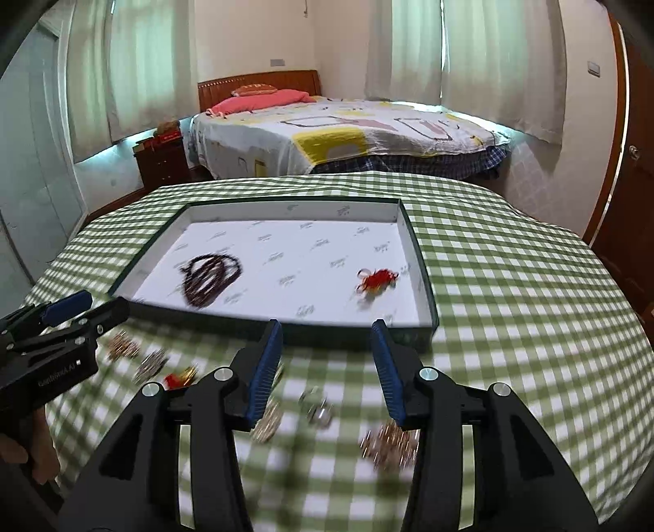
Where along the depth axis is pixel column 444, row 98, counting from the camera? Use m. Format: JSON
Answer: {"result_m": 1.369}
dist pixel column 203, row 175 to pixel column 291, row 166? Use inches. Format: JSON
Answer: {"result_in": 74.9}
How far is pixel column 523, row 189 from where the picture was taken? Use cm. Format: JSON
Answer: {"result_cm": 122.0}
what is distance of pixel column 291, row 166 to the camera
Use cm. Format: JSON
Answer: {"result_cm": 59.0}
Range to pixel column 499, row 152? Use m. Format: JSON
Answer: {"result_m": 1.096}
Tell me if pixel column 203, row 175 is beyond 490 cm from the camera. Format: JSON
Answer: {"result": false}
